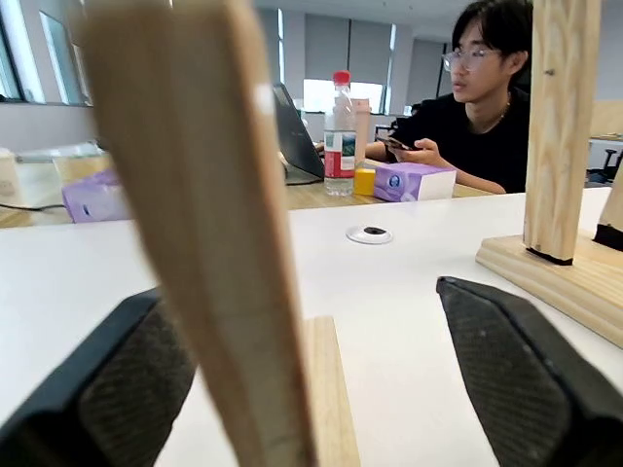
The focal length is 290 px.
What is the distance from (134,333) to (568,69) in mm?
283

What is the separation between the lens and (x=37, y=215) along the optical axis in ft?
1.453

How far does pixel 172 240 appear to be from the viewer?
0.143ft

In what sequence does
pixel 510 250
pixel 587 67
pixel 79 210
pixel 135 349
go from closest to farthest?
1. pixel 135 349
2. pixel 587 67
3. pixel 510 250
4. pixel 79 210

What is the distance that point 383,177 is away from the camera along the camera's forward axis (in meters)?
0.588

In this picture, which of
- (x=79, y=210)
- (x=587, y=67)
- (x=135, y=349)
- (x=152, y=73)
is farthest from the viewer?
(x=79, y=210)

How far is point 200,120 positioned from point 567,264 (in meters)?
0.305

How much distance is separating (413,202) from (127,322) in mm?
502

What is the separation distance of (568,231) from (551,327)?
23.2 cm

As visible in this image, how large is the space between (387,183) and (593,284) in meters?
0.402

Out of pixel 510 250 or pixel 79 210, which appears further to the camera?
pixel 79 210

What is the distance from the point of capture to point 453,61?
2.507 feet

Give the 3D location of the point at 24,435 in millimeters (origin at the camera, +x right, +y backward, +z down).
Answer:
(-44, -43, 27)

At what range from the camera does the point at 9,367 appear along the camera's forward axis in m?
0.161

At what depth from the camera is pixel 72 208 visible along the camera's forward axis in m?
0.400

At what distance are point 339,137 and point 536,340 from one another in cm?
58.8

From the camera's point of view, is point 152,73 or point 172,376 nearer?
point 152,73

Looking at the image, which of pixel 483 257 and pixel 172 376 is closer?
pixel 172 376

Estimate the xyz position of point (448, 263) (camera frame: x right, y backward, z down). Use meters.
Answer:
(0.132, -0.307, 0.007)

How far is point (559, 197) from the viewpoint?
230 millimetres

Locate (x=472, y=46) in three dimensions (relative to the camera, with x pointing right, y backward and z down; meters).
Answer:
(0.376, -0.734, -0.526)

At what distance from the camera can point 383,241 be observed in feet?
1.143

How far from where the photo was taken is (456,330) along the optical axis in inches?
3.39
